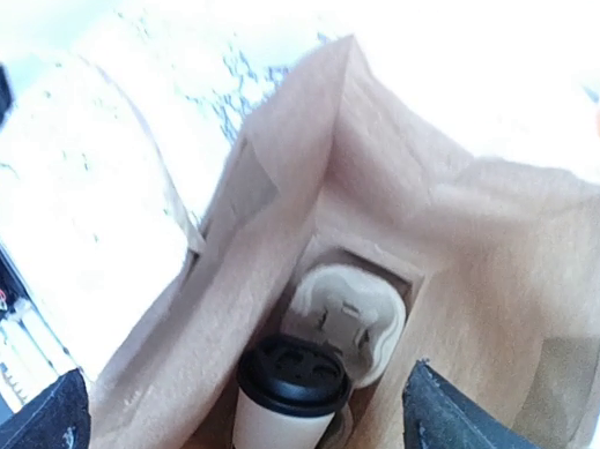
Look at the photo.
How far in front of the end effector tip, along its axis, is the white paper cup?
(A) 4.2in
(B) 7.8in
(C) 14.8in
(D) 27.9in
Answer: (A)
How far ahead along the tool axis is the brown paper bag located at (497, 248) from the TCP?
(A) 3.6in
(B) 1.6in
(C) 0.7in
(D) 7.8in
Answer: (A)
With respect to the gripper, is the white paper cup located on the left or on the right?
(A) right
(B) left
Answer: (A)
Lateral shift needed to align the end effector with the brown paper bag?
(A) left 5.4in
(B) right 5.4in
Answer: (B)
